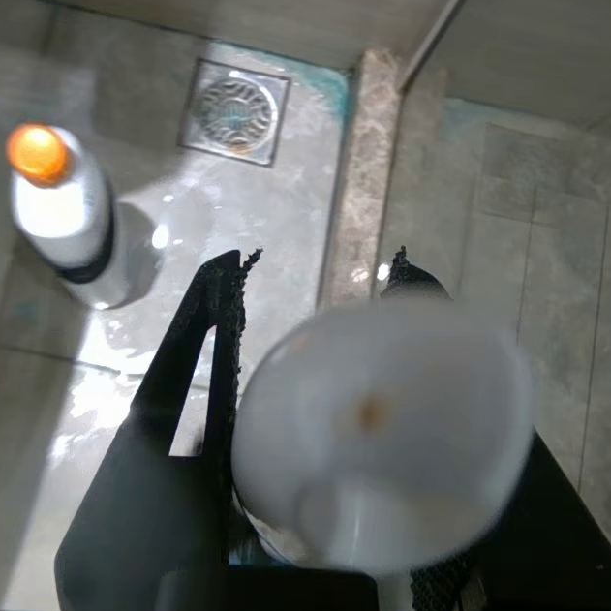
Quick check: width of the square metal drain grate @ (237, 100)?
0.102 m

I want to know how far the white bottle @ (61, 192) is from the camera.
0.386 m

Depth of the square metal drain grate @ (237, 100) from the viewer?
0.676 m

